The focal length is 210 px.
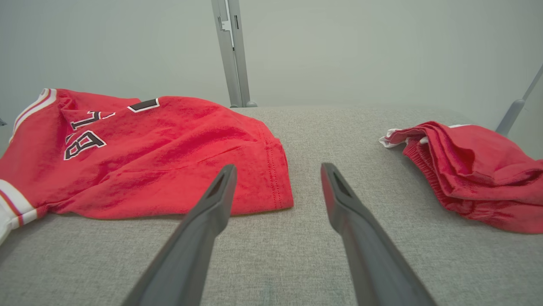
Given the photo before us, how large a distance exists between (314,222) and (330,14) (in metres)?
0.617

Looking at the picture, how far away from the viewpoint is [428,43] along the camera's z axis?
62.3 cm

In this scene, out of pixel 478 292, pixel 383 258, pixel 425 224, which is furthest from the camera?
pixel 425 224

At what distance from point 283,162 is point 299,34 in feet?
1.824

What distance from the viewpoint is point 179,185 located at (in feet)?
0.709

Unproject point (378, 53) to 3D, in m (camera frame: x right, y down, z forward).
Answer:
(0.330, -0.306, 0.648)

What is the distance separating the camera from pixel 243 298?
149mm

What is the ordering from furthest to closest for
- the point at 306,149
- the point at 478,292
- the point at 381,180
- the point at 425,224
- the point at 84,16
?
the point at 84,16, the point at 306,149, the point at 381,180, the point at 425,224, the point at 478,292

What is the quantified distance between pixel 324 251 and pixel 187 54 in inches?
27.23

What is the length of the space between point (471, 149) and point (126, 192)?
31.7 centimetres

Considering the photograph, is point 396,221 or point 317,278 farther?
point 396,221

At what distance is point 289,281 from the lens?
156mm

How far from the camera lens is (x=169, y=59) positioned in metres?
0.664

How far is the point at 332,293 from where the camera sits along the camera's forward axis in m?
0.149

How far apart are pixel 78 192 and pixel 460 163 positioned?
0.367m

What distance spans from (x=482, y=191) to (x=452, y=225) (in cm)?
4.1

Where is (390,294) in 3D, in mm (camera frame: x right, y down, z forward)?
(30, 36, 53)

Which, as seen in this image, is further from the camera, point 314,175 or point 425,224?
point 314,175

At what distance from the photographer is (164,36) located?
0.627 metres

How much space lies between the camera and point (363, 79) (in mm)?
696

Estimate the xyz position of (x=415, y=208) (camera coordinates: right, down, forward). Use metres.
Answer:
(0.138, 0.053, 0.201)

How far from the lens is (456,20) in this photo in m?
0.582

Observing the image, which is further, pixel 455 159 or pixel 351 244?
pixel 455 159
